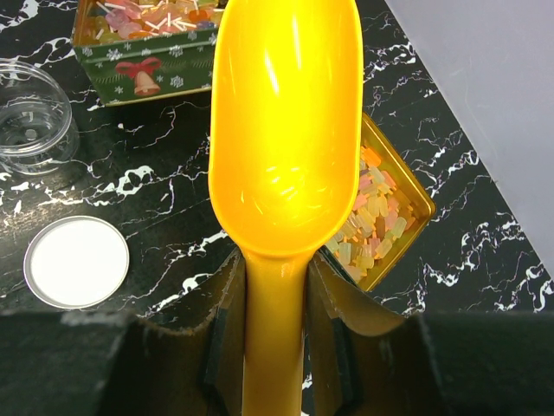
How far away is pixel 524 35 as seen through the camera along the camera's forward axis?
464 millimetres

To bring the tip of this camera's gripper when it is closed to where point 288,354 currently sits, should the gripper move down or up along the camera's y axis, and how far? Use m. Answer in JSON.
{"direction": "down", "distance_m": 0.030}

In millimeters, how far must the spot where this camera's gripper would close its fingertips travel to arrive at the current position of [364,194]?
327

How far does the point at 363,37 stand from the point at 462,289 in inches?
16.71

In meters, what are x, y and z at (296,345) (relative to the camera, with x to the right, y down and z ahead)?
(0.006, 0.047, 0.120)

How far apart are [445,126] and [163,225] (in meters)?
0.485

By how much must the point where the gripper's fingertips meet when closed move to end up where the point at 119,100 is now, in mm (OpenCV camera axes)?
(-140, -117, 148)

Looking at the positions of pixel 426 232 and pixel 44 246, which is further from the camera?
pixel 426 232

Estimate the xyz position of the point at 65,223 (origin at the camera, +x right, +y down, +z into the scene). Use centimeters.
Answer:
(-20.6, 1.1, 32.2)

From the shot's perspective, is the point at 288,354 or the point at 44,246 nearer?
the point at 288,354

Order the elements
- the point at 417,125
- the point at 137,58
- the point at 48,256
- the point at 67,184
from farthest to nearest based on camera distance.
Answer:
the point at 417,125 → the point at 67,184 → the point at 48,256 → the point at 137,58

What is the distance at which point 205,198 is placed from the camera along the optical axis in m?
0.383

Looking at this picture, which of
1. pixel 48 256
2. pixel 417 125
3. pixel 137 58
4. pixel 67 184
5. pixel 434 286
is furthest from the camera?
pixel 417 125

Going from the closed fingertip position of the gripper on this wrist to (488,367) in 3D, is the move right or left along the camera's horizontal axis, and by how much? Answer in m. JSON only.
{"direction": "right", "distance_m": 0.026}

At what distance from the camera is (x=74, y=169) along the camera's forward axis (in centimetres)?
33.9

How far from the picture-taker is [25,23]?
0.355 m

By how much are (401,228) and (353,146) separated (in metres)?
0.363

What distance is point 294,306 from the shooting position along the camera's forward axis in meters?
0.118

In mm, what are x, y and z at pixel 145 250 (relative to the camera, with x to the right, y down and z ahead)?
(-138, 40, 345)

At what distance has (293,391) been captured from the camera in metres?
0.121

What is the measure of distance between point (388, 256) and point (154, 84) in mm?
330

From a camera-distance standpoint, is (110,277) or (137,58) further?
(110,277)

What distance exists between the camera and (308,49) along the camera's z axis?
0.129 m

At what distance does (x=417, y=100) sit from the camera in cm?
56.2

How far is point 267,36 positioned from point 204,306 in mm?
103

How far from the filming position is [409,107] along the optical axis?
1.805ft
